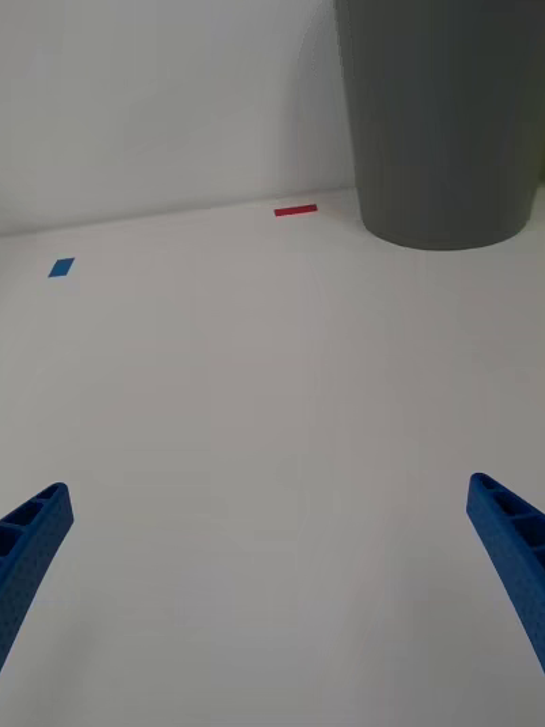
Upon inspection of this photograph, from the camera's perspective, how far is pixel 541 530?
4.72 inches

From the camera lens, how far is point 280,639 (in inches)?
8.58

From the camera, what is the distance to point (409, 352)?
1.161 feet

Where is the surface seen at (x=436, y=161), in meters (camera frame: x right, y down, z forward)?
(0.129, -0.159, 0.411)

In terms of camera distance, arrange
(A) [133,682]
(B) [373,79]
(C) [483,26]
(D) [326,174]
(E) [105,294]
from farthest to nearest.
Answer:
(D) [326,174], (E) [105,294], (B) [373,79], (C) [483,26], (A) [133,682]

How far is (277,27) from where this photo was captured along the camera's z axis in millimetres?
491

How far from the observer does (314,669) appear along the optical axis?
0.681 ft

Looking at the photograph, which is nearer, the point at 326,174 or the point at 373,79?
the point at 373,79

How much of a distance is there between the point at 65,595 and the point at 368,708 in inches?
5.47

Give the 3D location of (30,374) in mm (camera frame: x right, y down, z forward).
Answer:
(-177, 8, 392)

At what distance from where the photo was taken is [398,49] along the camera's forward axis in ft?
1.20

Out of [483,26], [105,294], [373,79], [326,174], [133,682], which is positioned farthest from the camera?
[326,174]

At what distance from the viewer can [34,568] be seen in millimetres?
123

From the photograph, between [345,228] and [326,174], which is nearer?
[345,228]

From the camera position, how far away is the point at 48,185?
585 mm

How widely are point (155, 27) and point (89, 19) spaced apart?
2.44 inches

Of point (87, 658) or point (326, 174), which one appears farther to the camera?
point (326, 174)

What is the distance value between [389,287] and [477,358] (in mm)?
109

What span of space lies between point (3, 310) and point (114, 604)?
0.34 metres

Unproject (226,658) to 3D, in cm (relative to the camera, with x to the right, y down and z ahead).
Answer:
(-1.8, 11.7, 21.5)

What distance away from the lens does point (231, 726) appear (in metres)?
0.20

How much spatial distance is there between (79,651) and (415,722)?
0.441ft

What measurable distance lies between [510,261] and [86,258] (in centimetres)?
40.4
